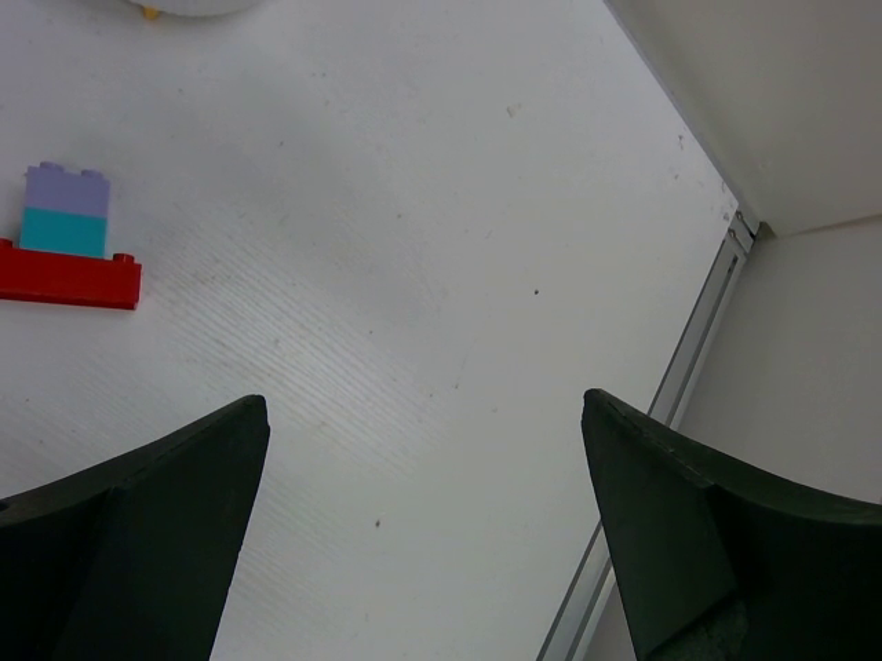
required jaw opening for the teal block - 0.7 in
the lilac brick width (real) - 0.7 in
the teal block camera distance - 9.5 in
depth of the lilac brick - 9.6 in
